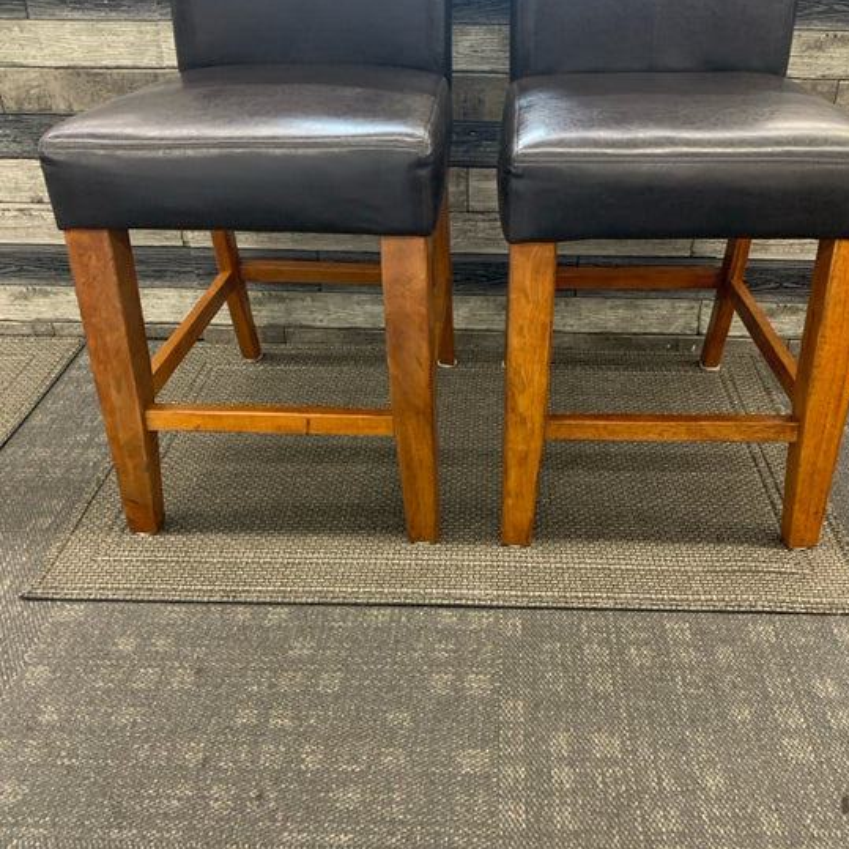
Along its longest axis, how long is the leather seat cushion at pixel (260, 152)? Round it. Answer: 0.5 m
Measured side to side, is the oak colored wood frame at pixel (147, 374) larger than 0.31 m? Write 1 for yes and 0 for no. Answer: 1
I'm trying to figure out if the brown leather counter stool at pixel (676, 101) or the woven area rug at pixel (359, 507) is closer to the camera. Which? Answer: the brown leather counter stool
